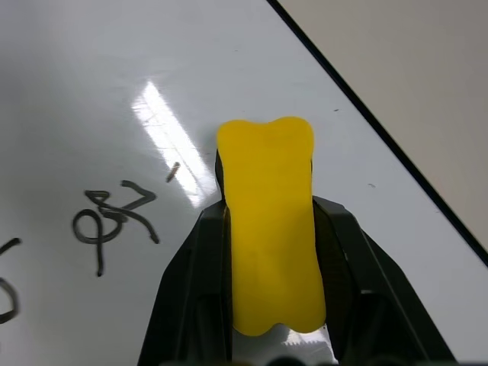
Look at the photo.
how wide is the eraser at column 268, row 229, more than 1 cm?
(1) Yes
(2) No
1
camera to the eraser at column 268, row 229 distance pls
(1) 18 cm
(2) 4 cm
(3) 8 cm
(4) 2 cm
3
